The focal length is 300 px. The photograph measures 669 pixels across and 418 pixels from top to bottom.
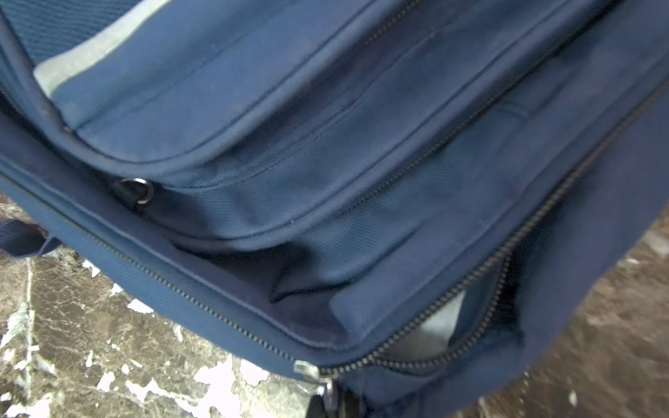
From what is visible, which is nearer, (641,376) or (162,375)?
(641,376)

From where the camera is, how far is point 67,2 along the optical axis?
3.33 inches

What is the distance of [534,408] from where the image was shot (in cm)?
11.2

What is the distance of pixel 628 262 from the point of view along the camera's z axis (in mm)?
119

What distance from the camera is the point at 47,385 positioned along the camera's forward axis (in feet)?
0.538

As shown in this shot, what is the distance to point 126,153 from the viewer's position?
0.088 metres

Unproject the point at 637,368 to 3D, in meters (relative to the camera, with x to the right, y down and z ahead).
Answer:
(0.111, 0.055, 0.109)

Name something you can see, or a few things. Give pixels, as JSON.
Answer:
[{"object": "slider", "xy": [306, 367]}]

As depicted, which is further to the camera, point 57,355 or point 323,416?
point 57,355

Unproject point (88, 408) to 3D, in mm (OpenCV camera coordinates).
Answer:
(-133, 101, 154)

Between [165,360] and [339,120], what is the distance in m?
0.147

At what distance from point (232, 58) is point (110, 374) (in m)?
0.171

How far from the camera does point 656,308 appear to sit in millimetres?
113

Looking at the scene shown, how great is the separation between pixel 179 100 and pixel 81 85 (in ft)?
0.102

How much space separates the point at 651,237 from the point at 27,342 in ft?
1.062

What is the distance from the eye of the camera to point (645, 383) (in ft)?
0.353

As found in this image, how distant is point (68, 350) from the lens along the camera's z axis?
167 millimetres

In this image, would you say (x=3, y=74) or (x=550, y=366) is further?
(x=550, y=366)
